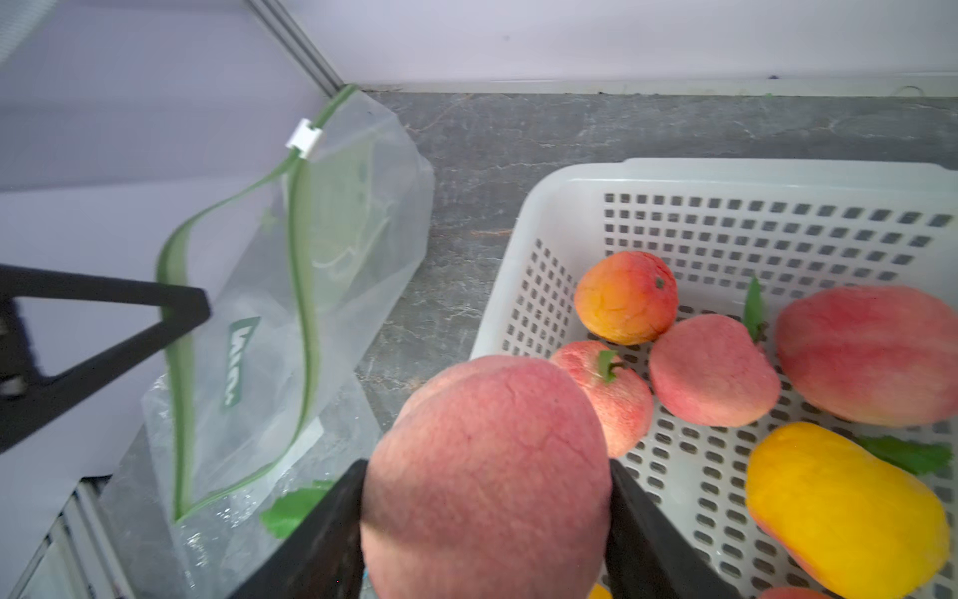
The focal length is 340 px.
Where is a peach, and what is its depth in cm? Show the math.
Pixel: (481, 404)
Edge pixels: (366, 477), (610, 477)
Size in pixels = 610 - 366 = 244 px
True size: about 5.8 cm
Depth = focal length * true size / size in pixels = 340 * 5.8 / 244 = 8.1 cm
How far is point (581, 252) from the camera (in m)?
0.282
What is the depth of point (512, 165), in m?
0.401
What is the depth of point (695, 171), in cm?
20.4
